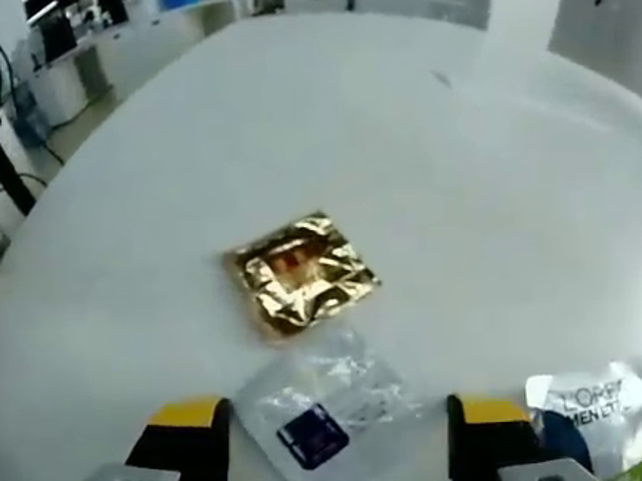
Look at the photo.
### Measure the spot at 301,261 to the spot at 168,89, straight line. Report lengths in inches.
14.1

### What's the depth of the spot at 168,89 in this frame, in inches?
14.1

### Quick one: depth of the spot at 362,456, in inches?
3.9

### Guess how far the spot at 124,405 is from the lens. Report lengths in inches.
4.4

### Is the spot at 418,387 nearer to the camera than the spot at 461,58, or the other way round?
spot at 418,387

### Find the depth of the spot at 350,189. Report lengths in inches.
7.8

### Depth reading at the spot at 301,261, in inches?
6.4

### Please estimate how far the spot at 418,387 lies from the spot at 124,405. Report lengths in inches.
5.4

